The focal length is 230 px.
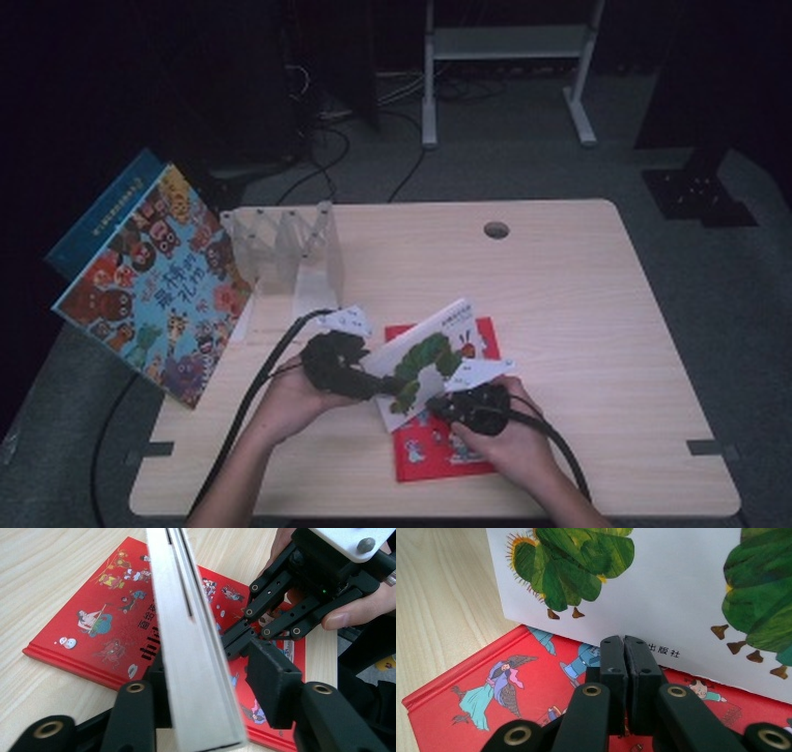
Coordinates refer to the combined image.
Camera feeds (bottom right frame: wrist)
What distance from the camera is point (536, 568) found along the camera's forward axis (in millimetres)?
94

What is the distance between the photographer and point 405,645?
0.463 feet

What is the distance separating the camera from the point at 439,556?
18.3 cm

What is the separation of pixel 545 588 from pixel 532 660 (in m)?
0.041

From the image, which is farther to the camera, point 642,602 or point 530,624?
point 530,624

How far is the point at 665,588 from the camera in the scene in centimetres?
7.9

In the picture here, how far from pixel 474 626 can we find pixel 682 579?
0.127 meters

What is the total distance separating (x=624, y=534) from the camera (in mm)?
74

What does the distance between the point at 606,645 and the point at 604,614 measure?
1.4 centimetres

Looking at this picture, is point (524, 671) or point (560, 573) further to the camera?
point (524, 671)

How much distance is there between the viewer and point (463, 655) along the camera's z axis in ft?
0.437

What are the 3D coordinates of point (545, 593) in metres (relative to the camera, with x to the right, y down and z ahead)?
(-0.021, -0.020, 0.100)

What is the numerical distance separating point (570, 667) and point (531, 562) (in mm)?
53

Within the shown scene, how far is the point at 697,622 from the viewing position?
81 millimetres

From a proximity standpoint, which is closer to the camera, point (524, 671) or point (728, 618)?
point (728, 618)

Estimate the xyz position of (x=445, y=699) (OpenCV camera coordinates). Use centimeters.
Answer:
(-7.4, 3.0, 11.2)

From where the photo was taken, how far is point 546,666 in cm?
11.7

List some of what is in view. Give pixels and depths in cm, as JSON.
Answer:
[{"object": "raised cover", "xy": [654, 595], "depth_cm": 8.2}]
